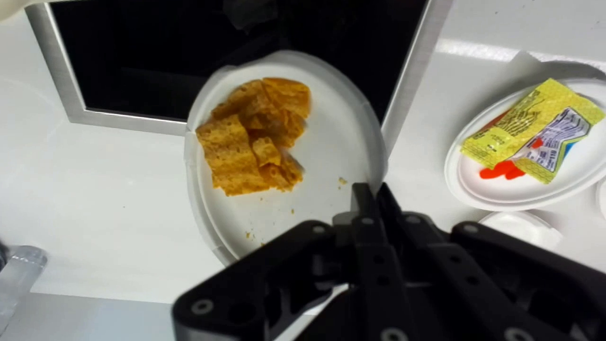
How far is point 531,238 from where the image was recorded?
37.3cm

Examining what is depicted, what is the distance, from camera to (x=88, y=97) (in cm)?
29.2

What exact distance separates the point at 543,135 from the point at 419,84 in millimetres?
113

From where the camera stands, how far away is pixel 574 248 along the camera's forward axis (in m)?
0.384

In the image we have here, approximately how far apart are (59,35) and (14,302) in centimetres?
37.1

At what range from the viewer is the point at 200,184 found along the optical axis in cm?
22.9

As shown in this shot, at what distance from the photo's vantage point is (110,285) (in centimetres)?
52.2

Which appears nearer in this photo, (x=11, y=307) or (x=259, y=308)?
(x=259, y=308)

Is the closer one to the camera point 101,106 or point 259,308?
point 259,308

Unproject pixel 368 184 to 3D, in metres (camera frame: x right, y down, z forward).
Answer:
(0.030, 0.006, 0.167)

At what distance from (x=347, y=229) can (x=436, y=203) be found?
0.275 m

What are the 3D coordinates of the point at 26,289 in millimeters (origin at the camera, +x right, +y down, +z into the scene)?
(-360, 152, 447)

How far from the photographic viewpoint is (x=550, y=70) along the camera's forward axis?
0.263m

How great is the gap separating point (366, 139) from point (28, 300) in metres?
0.633

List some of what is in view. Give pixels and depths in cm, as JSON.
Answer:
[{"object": "white plate", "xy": [326, 157], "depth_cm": 18.6}, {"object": "yellow wrapper", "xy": [530, 137], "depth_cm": 28.3}]

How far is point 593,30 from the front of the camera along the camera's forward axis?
24.1 centimetres

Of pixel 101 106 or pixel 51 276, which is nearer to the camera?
pixel 101 106

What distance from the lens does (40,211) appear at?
40.2 cm
